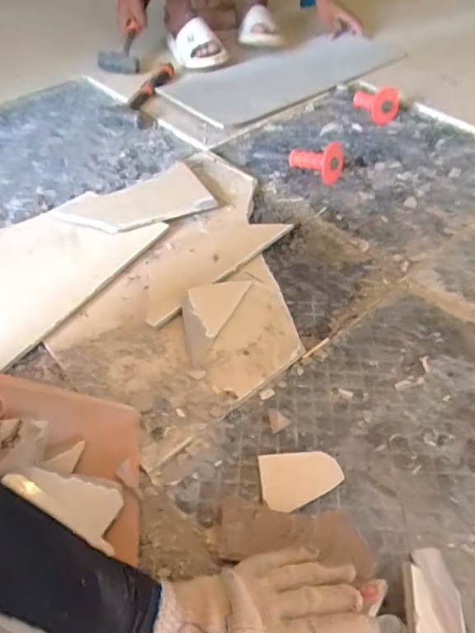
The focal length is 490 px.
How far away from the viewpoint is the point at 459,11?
53.82 inches

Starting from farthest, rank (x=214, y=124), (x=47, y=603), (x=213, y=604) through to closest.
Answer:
(x=214, y=124) → (x=213, y=604) → (x=47, y=603)

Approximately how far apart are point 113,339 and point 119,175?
44.0 centimetres

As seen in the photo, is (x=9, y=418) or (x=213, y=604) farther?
(x=9, y=418)

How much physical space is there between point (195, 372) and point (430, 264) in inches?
16.86

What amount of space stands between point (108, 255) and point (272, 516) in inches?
18.60

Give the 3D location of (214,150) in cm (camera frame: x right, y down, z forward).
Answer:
(-4.7, -34.6, 101.8)

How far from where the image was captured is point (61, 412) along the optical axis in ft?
1.91

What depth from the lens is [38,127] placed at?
1125mm

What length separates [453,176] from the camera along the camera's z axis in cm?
97.1

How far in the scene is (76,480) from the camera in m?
0.52

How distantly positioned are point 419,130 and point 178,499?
0.97 m

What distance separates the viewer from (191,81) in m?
1.19

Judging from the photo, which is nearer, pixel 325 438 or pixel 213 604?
pixel 213 604

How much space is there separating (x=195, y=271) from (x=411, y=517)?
1.461 feet

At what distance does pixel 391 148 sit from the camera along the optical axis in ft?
3.42

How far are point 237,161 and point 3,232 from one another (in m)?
0.47

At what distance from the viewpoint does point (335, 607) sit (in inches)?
15.03

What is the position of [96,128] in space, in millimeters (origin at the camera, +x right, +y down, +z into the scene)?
(-314, -421, 1090)

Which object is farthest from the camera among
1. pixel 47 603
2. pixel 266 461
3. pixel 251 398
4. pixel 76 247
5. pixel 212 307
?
pixel 76 247

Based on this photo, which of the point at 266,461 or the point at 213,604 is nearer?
the point at 213,604

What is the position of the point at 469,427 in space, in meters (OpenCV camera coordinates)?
(0.288, 0.138, 0.606)

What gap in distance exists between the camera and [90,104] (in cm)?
122.4
